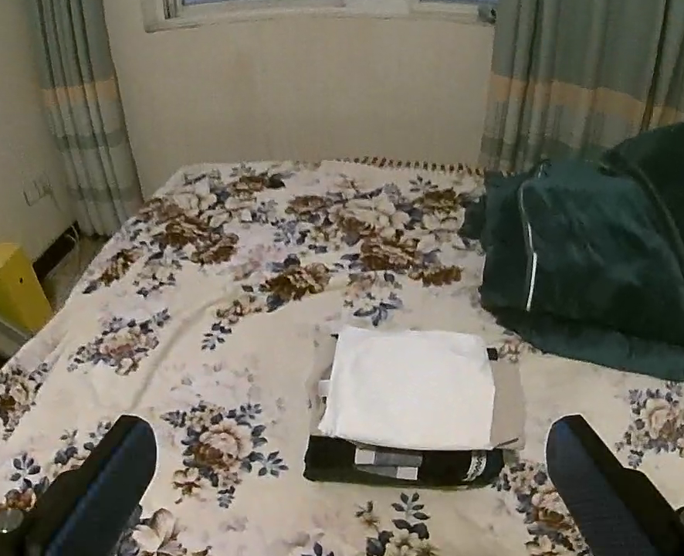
The distance of the surface at [207, 64] from the surface at [534, 378] is about 1.67 meters.
Of the surface at [148, 229] and the surface at [181, 300], nearest the camera position is the surface at [181, 300].
Comparing the surface at [375, 526] with the surface at [482, 135], the nearer to the camera is the surface at [375, 526].
